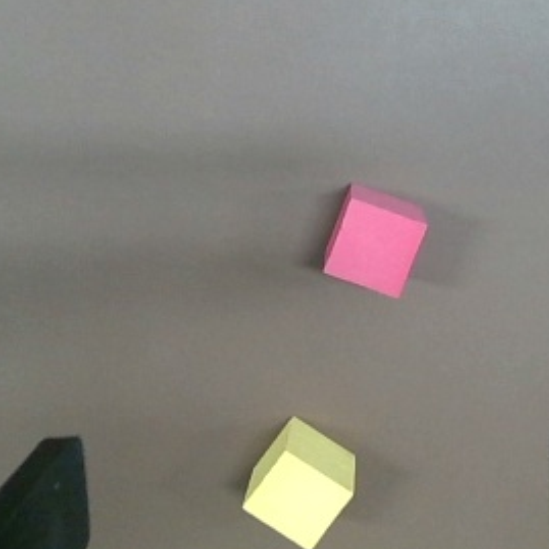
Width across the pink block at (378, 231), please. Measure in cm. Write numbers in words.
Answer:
six centimetres
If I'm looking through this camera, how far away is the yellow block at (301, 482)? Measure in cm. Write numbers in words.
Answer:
sixty centimetres
